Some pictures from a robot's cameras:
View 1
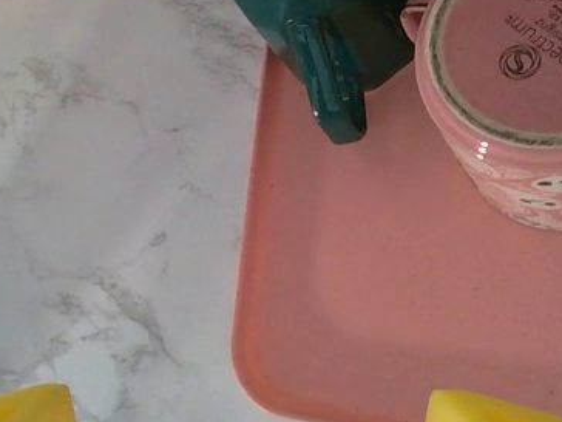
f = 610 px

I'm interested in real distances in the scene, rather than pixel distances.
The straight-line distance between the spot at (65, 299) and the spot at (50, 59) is 7 in.
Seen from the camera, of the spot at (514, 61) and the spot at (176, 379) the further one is the spot at (176, 379).
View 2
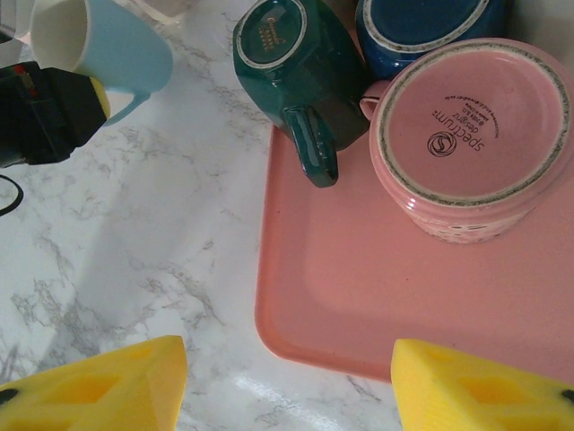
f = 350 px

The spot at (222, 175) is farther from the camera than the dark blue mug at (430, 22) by 6 in.
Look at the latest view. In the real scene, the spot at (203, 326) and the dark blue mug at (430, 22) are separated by 12 in, point to point.
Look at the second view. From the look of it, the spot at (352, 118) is 10 in from the camera.
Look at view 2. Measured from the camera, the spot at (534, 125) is 6 in away.
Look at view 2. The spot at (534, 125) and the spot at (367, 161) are 6 in apart.
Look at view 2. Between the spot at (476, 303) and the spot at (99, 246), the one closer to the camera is the spot at (476, 303).
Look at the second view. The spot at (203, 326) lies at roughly 13 in from the camera.
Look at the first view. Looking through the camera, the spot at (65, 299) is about 16 in away.
